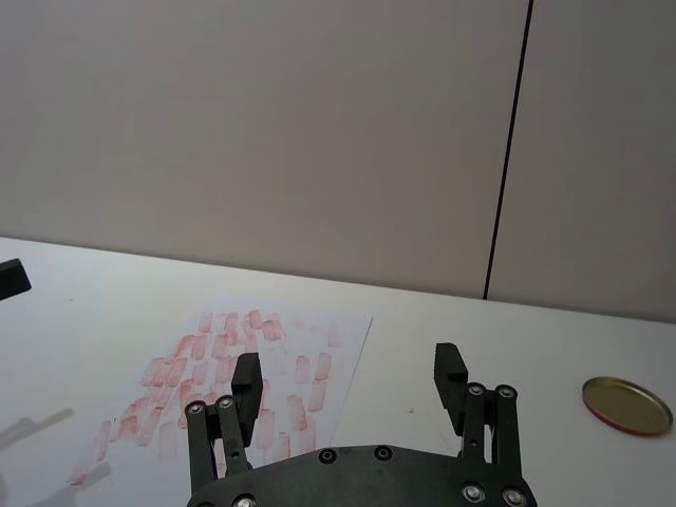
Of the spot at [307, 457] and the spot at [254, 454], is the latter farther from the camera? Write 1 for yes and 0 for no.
1
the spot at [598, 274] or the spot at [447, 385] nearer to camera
the spot at [447, 385]
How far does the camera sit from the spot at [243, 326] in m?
about 0.458 m
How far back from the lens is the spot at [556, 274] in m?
about 0.470 m
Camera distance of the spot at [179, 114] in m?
about 0.520 m
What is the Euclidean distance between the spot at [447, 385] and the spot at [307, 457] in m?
about 0.066 m
